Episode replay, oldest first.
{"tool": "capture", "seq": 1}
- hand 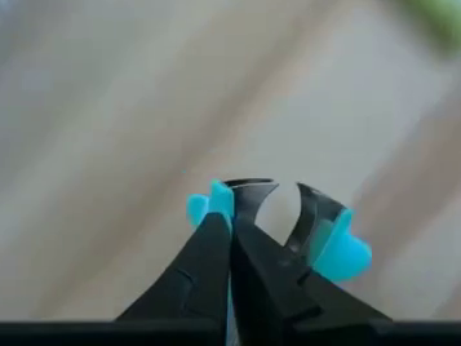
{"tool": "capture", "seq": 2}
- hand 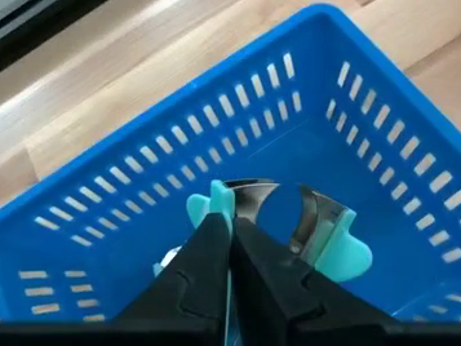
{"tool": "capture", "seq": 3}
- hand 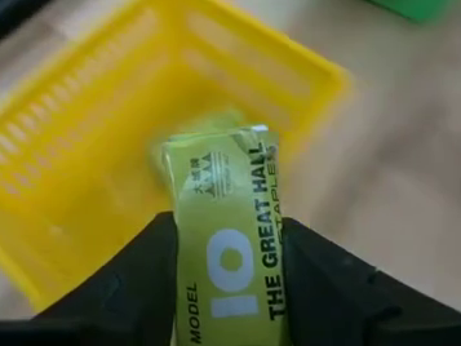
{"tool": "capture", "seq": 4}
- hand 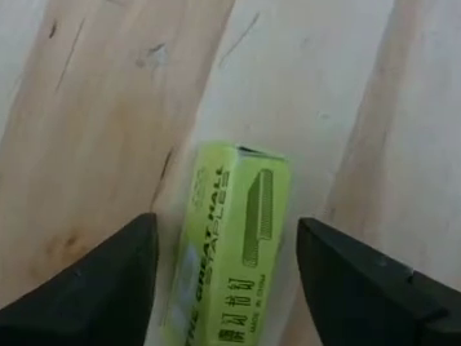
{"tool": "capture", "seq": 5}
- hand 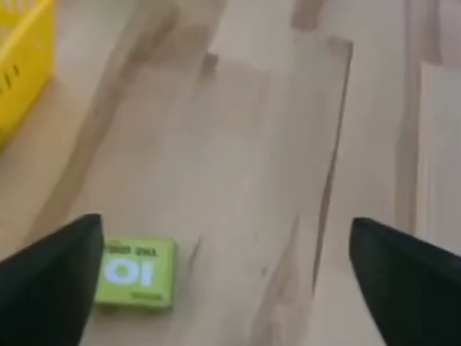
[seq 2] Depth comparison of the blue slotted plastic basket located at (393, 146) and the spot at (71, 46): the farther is the spot at (71, 46).
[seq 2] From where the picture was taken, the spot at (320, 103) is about 19 cm away.
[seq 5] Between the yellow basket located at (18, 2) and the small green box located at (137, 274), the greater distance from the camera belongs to the yellow basket.
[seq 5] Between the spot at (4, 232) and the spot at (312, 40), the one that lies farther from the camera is the spot at (312, 40).
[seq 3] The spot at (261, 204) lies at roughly 10 cm from the camera.
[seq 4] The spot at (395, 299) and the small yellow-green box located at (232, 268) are 3 cm apart.
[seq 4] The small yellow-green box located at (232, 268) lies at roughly 9 cm from the camera.
